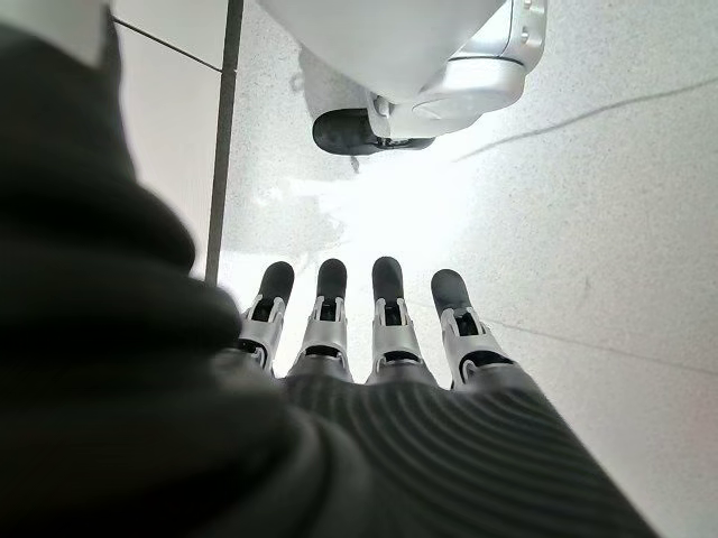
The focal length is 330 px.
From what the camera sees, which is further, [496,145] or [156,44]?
[496,145]

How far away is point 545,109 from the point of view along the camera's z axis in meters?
0.470

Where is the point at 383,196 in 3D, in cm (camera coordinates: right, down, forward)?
(8.9, -12.4, 54.5)

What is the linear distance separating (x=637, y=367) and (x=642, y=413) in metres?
0.099

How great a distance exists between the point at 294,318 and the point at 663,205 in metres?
0.611

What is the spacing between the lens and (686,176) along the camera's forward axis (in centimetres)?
46.2

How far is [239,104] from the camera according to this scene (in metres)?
0.519

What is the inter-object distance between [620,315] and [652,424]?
0.779 feet

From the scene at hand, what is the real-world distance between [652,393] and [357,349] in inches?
20.61

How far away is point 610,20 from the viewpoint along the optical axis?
42.0 centimetres

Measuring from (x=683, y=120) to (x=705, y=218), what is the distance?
0.149 m

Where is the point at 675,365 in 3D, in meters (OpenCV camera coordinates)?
(0.591, 0.160, 0.550)

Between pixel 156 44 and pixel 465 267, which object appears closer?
pixel 156 44

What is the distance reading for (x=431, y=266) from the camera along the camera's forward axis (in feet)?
1.873

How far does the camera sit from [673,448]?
598 millimetres

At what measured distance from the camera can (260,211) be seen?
57.0cm

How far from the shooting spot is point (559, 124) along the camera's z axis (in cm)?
47.4

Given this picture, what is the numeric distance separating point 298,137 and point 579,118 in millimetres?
407

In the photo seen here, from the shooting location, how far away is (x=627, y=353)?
558 mm

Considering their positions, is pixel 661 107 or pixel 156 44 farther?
pixel 661 107

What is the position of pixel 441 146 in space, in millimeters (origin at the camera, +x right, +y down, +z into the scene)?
(172, -193, 509)
